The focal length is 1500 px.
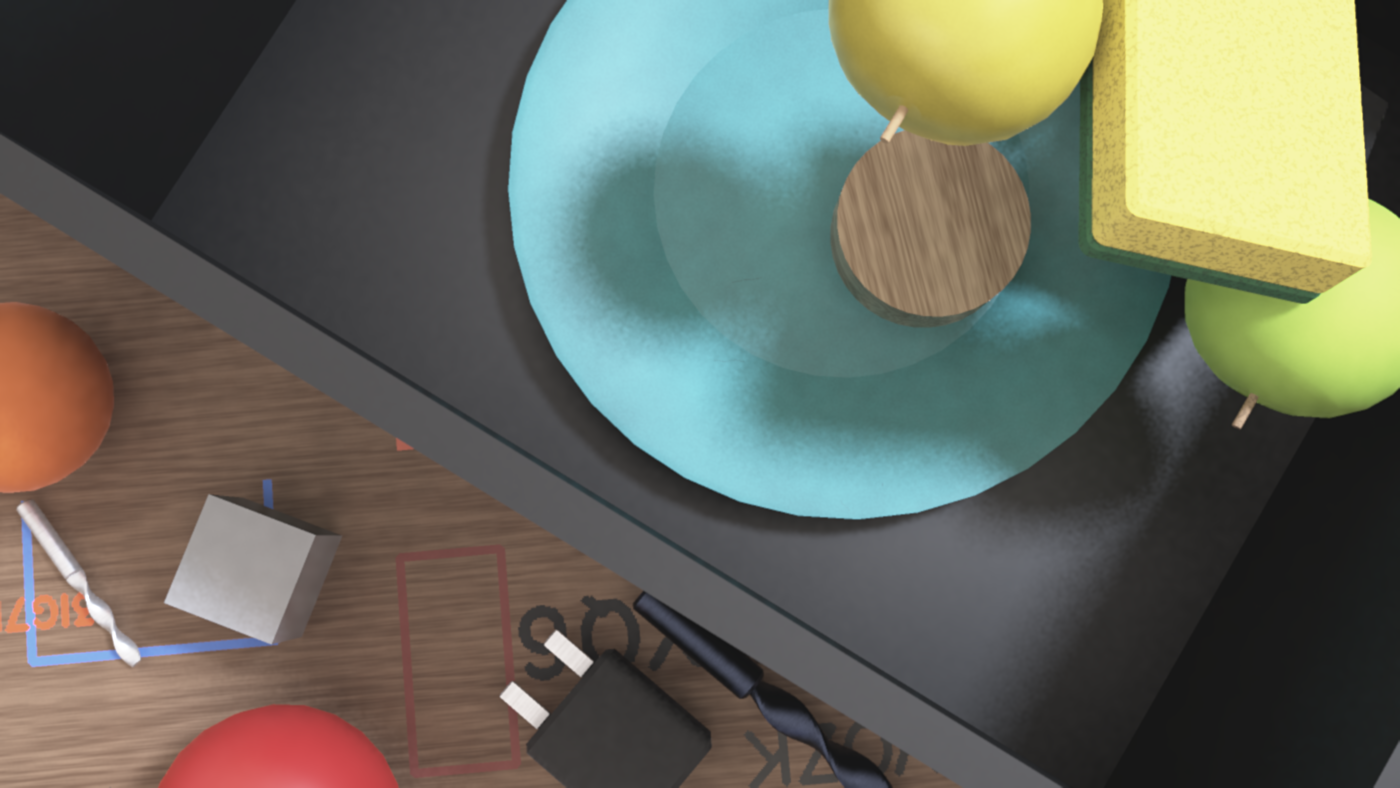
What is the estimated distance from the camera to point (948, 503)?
51.0cm

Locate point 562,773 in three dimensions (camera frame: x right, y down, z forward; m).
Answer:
(-0.044, 0.121, 0.481)

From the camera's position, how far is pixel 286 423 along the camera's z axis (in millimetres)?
515

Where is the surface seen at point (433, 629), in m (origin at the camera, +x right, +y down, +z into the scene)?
(-0.090, 0.080, 0.509)

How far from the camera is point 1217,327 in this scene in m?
0.40

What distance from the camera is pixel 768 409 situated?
50.4cm

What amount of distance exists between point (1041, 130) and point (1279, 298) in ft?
0.51

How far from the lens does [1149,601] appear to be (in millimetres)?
507

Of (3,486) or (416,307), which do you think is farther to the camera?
(416,307)

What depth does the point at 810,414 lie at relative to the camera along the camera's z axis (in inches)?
19.86

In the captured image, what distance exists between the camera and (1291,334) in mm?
389

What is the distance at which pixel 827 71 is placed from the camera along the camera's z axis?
20.51 inches

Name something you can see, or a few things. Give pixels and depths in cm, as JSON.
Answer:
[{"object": "block", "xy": [253, 569], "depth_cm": 47.4}]

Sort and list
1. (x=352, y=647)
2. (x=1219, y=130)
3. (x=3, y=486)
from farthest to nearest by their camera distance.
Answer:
(x=352, y=647) → (x=3, y=486) → (x=1219, y=130)

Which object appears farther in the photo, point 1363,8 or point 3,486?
point 1363,8

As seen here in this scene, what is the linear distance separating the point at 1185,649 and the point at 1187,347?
0.10 meters

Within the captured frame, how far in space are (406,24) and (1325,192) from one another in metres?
0.31

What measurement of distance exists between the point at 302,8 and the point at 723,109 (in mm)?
152
